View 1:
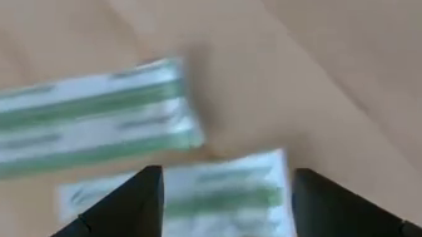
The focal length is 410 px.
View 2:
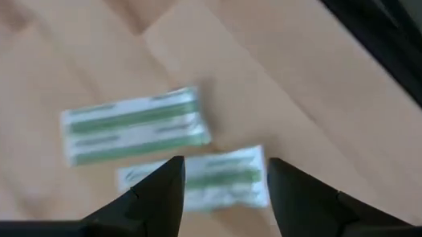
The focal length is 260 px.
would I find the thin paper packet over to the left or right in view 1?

Left

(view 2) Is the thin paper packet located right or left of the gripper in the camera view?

Left

